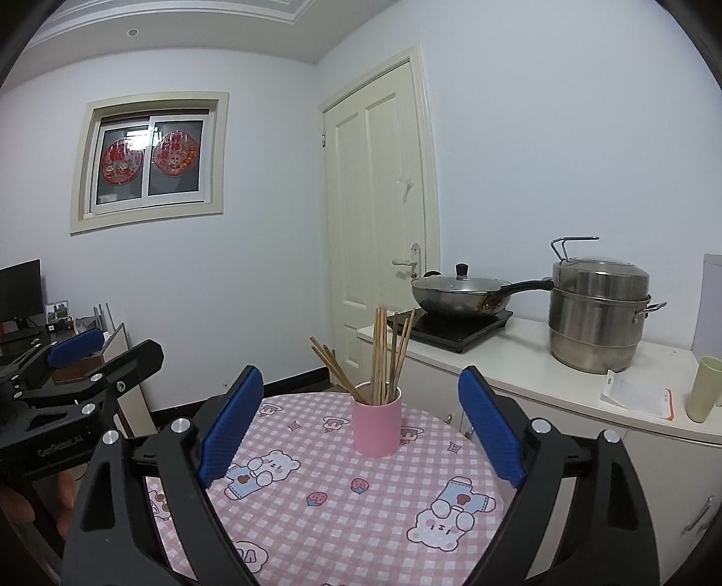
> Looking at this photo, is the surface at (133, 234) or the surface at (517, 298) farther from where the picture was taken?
The surface at (133, 234), I'd say.
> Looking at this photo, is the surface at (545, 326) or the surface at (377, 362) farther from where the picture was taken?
The surface at (545, 326), I'd say.
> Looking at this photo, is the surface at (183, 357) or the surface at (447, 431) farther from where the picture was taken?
The surface at (183, 357), I'd say.
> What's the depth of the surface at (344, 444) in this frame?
I'd estimate 17.2 inches.
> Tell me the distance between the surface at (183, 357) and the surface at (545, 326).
It comes to 73.4 inches.
